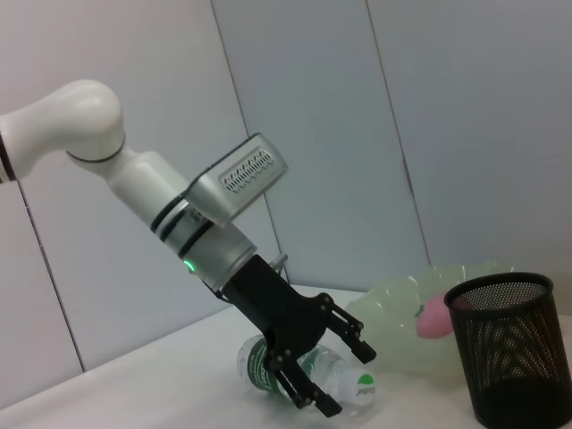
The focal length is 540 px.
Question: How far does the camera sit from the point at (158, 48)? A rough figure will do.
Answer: 968 millimetres

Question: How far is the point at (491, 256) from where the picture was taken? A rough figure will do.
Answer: 661 millimetres

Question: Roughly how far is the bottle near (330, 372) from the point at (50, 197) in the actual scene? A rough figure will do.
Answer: 578 millimetres

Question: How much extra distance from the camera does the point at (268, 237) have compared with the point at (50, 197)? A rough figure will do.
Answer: 197 millimetres

